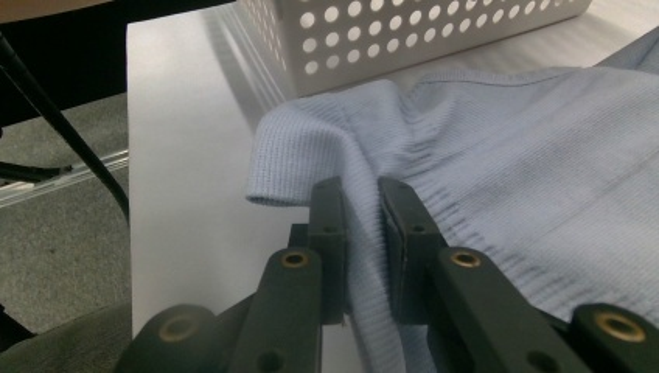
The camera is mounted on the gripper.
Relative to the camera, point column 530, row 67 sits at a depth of 25 cm.
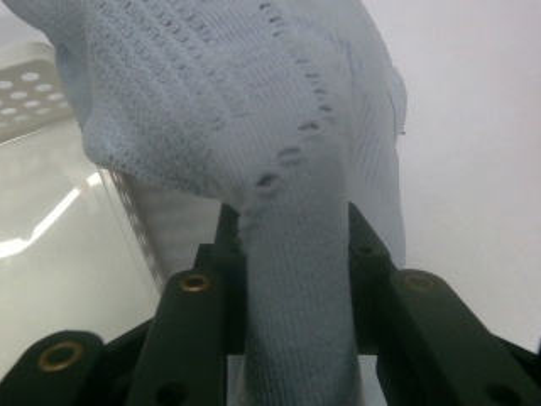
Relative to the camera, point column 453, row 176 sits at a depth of 32 cm.
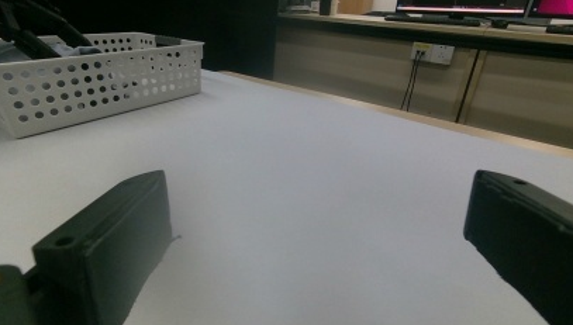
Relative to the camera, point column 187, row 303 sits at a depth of 18 cm.
